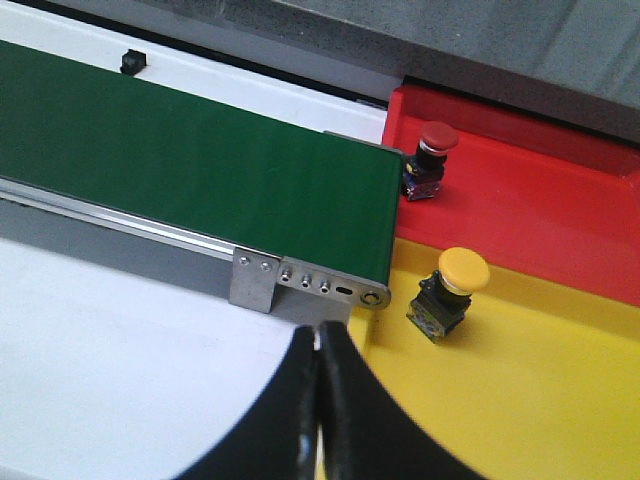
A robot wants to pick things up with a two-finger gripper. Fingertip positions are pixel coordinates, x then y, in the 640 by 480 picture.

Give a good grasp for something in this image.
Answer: [[416, 268], [484, 312]]

